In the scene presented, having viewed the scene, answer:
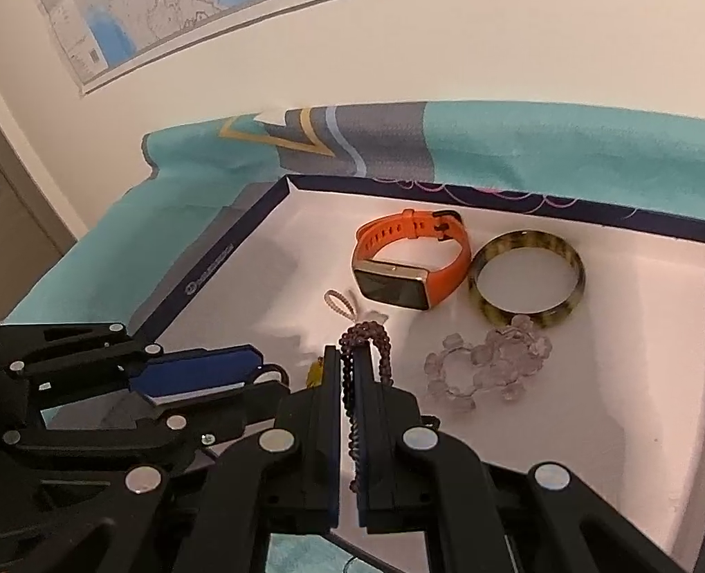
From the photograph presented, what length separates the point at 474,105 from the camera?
0.271 meters

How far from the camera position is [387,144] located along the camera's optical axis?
32.2 centimetres

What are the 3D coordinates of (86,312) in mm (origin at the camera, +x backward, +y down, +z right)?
(-335, 28, -243)

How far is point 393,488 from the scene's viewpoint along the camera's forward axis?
7.3 centimetres

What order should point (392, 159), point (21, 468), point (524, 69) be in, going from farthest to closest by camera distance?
point (392, 159)
point (524, 69)
point (21, 468)

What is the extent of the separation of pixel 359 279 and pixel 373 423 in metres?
0.141

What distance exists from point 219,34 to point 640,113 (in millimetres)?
373

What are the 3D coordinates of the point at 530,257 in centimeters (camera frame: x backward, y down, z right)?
(-21.8, -1.5, 9.7)

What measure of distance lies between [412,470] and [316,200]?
0.252 m

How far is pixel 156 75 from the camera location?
444 mm

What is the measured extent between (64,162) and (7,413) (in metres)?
1.101

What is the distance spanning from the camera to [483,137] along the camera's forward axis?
0.888ft

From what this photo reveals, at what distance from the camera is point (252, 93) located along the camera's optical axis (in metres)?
0.388

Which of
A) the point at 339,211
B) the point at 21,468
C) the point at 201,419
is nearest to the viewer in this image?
the point at 21,468

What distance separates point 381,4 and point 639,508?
1.073ft

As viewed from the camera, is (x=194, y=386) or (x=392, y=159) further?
(x=392, y=159)

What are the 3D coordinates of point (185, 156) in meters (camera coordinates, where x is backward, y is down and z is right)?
(-0.487, -0.161, -0.210)

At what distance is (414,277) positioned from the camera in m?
0.204

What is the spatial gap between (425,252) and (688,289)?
0.499ft

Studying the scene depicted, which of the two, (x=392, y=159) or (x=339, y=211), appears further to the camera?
(x=392, y=159)

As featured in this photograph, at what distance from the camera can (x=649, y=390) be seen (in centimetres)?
14.7

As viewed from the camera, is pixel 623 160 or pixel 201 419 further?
pixel 623 160

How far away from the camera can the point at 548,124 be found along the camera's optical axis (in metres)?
0.241
